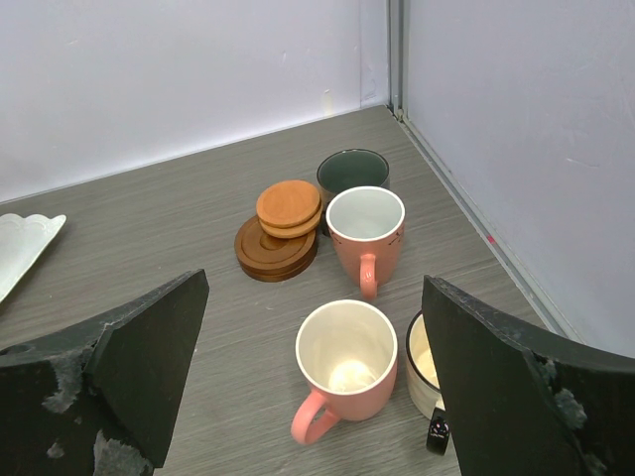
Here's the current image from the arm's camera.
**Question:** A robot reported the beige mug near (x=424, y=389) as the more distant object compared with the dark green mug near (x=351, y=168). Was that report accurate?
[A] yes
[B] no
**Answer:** [B] no

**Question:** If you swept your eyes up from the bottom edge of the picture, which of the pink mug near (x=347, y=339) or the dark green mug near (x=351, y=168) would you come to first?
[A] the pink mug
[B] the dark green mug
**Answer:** [A] the pink mug

